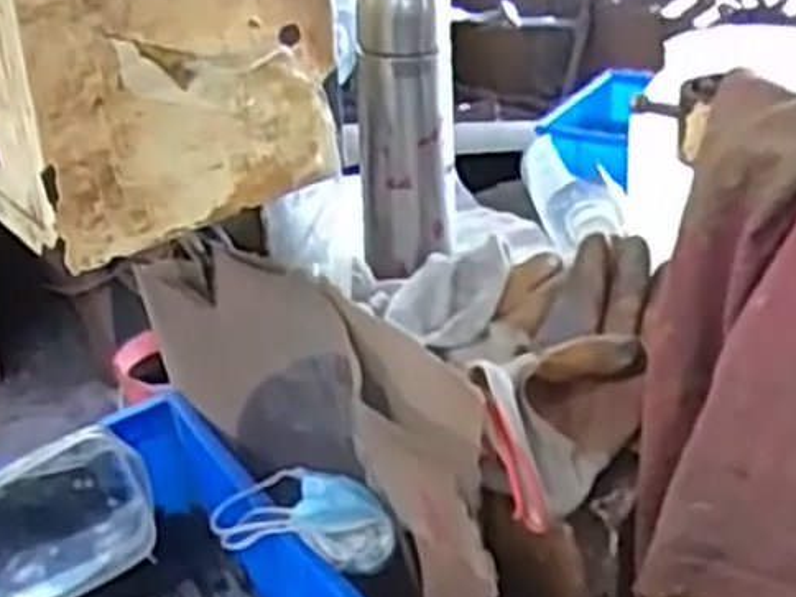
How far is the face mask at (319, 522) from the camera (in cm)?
83.1
